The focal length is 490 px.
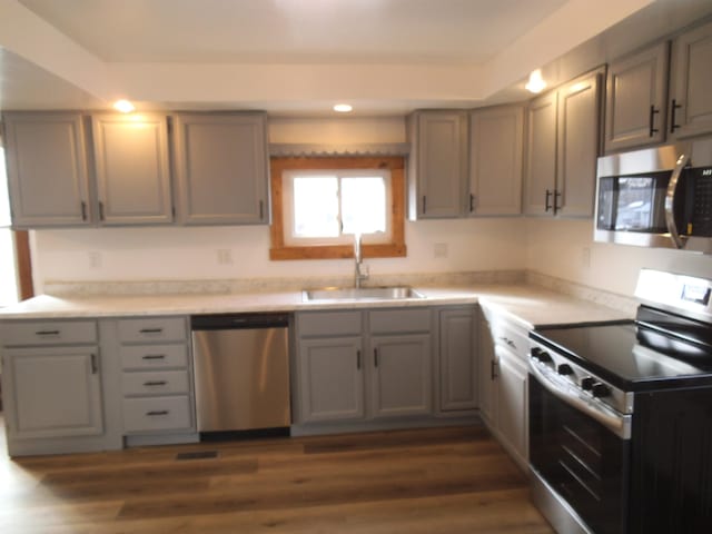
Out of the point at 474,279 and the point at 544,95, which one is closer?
the point at 544,95

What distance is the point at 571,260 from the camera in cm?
324

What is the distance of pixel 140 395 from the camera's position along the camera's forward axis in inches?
121

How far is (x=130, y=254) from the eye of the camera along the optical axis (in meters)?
3.57

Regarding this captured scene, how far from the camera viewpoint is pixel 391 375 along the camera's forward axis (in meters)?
3.21

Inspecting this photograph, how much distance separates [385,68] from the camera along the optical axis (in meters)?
3.09

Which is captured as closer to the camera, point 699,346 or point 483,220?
point 699,346

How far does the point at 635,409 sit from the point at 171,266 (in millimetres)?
3028

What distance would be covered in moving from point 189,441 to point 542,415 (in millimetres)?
2168

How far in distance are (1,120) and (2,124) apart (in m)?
0.02

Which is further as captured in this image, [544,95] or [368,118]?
[368,118]

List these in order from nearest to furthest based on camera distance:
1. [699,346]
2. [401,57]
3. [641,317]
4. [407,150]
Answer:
[699,346], [641,317], [401,57], [407,150]

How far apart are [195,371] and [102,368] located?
554 millimetres

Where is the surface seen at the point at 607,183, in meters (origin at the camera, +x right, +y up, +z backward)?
(1.12, 0.37, -2.19)

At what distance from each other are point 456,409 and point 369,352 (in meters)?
0.71

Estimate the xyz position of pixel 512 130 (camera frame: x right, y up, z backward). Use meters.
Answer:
(1.04, 0.90, -3.28)

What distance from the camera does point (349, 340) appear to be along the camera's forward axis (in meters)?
3.14

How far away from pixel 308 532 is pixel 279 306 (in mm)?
1288

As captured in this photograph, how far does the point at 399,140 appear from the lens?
3.64 m

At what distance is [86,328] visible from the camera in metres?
2.98

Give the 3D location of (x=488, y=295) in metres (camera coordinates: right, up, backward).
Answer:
(0.88, -0.19, -3.27)

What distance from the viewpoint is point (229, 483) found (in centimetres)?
271

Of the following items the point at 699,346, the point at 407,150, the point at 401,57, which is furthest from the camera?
the point at 407,150
